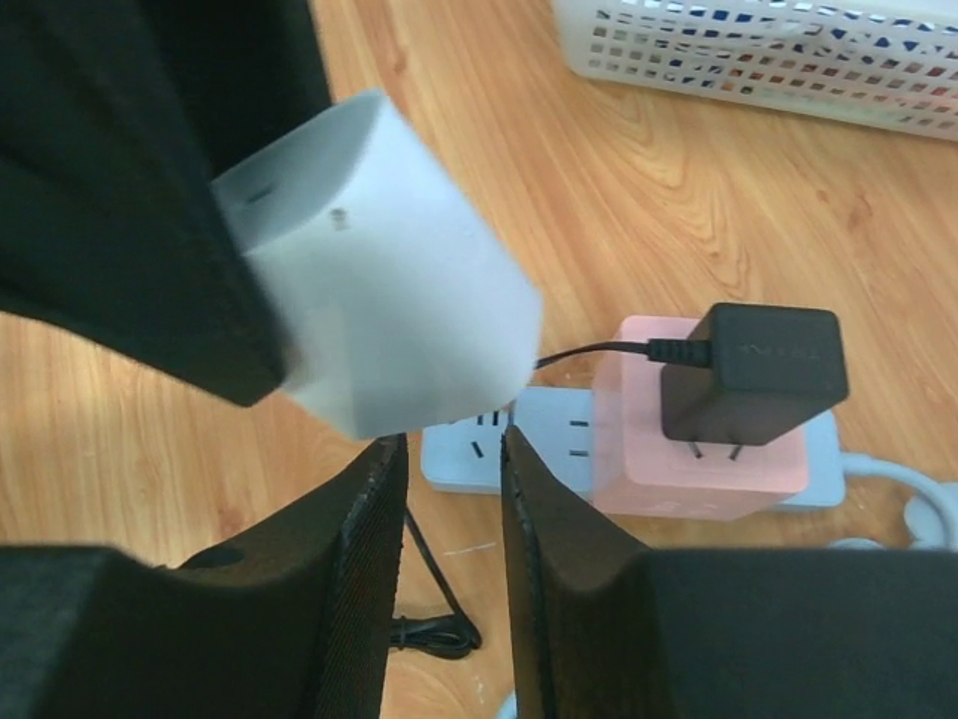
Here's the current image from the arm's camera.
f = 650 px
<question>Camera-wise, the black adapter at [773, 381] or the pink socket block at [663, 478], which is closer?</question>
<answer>the black adapter</answer>
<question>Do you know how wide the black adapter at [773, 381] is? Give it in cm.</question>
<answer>5cm</answer>
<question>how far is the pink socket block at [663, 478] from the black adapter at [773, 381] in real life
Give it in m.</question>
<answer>0.05m</answer>
